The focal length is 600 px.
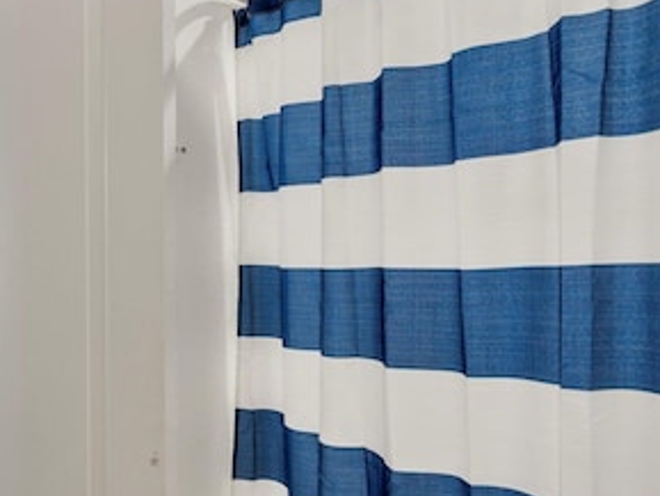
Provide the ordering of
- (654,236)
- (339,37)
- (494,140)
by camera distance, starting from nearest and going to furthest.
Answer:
(654,236)
(494,140)
(339,37)

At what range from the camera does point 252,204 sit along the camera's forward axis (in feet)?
4.06

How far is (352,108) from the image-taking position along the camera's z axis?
1070mm

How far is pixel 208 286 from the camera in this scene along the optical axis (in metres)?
1.18

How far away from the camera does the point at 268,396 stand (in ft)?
3.88

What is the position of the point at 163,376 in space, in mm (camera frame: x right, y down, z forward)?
(-257, 196, 863)

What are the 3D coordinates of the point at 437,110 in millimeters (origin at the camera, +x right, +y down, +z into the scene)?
(150, -201, 983)

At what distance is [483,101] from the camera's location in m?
0.93

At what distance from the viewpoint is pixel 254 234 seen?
1.23 m

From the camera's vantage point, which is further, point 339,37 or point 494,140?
point 339,37

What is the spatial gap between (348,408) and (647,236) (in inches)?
19.6

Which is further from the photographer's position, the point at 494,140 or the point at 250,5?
the point at 250,5

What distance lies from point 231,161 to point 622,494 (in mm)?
890

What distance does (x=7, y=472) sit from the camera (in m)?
0.95

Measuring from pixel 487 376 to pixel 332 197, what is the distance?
0.39m

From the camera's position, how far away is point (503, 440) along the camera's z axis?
0.87 metres

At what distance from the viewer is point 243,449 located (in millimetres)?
1193

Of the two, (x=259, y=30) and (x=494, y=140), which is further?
(x=259, y=30)

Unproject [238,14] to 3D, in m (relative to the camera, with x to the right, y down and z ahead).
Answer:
(-0.21, -0.49, 1.31)

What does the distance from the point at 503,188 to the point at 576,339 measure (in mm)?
230

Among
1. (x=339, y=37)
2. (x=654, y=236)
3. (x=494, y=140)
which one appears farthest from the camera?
(x=339, y=37)

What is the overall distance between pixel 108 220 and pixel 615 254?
703 mm

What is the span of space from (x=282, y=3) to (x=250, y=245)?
47 centimetres
